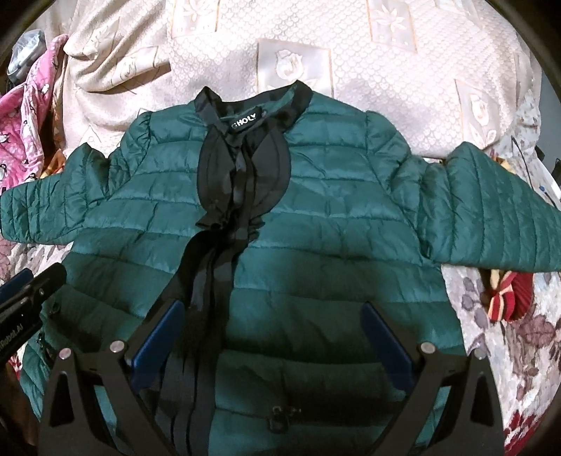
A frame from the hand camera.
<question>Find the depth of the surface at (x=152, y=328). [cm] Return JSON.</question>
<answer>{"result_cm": 7.6}</answer>
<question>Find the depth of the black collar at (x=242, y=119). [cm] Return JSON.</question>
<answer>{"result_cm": 26.4}</answer>
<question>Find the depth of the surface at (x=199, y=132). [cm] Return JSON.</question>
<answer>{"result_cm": 27.3}</answer>
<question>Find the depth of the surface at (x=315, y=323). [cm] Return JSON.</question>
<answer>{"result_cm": 14.0}</answer>
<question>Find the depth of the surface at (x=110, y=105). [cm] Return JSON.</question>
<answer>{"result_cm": 29.2}</answer>
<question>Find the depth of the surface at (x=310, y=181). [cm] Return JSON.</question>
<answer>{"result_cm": 24.8}</answer>
